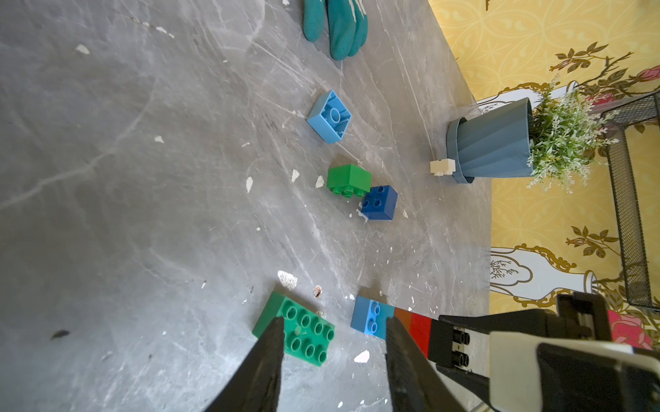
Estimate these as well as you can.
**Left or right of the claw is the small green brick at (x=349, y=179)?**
right

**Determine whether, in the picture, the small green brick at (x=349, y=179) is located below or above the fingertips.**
above

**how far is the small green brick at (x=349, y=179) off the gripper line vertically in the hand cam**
up by 0.8 cm

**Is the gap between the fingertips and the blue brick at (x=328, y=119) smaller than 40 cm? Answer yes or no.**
yes

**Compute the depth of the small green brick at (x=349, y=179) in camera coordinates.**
21.2 cm

